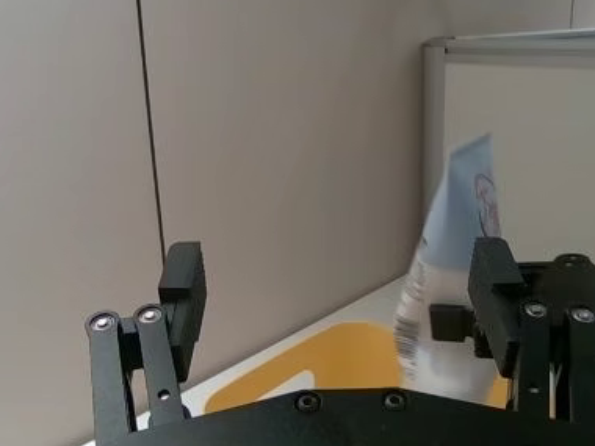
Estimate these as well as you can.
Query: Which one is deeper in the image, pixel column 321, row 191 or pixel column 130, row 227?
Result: Pixel column 321, row 191
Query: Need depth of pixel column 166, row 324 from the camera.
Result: Approximately 6.3 inches
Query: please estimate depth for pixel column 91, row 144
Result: Approximately 22.3 inches
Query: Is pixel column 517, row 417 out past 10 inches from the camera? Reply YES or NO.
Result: NO
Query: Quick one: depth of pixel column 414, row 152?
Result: Approximately 39.5 inches
